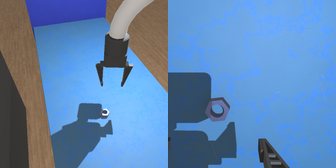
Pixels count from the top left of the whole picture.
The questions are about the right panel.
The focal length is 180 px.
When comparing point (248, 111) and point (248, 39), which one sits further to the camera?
point (248, 111)

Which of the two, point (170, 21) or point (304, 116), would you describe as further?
point (304, 116)

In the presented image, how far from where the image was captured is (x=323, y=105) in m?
0.29

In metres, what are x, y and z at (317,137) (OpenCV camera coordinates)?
(0.110, 0.090, 0.301)

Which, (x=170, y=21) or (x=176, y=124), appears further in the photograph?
(x=176, y=124)

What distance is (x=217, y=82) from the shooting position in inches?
10.73

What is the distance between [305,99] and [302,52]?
0.245ft

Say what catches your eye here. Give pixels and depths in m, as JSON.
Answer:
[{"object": "nut", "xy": [215, 115], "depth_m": 0.272}]

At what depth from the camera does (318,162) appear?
310mm

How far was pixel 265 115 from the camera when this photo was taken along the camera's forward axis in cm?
28.7

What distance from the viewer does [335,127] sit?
300 millimetres

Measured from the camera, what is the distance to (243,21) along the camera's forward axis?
25.8 centimetres

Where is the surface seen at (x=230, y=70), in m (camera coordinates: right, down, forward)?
(-0.033, -0.021, 0.270)

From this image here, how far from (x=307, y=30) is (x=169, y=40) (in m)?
0.20

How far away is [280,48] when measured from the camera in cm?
26.9

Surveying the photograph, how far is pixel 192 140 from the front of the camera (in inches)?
11.31

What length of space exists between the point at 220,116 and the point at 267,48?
0.405 feet

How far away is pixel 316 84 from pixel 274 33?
0.341 ft
